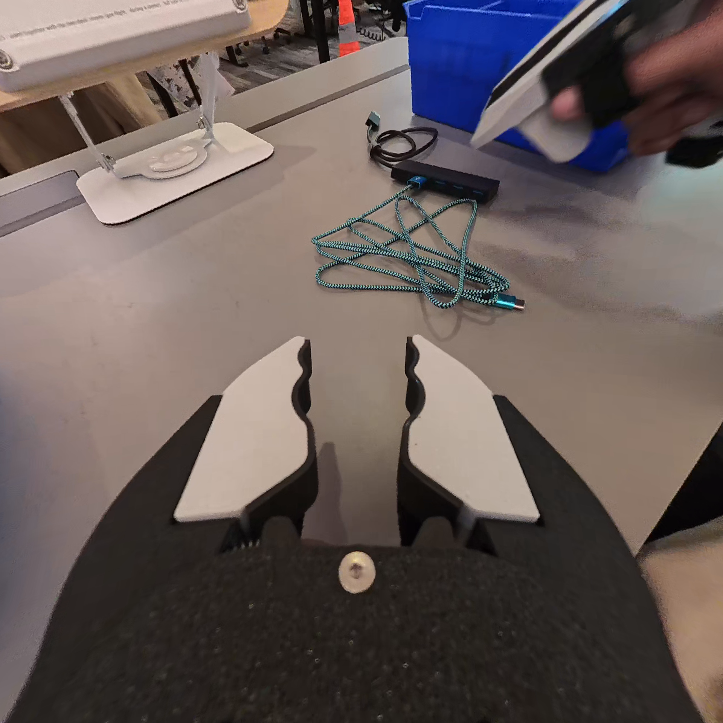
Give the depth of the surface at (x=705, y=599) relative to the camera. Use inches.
7.6 inches
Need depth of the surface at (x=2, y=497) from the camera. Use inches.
7.0 inches
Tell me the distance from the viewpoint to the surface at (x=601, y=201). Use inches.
11.0 inches
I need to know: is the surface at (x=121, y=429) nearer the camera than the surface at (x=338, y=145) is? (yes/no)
yes
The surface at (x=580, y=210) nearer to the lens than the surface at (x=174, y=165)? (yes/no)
yes
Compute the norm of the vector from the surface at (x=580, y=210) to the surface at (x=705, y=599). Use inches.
11.8 inches
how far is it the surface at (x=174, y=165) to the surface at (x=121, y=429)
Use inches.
13.7 inches
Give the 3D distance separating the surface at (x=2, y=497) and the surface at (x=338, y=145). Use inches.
17.9 inches
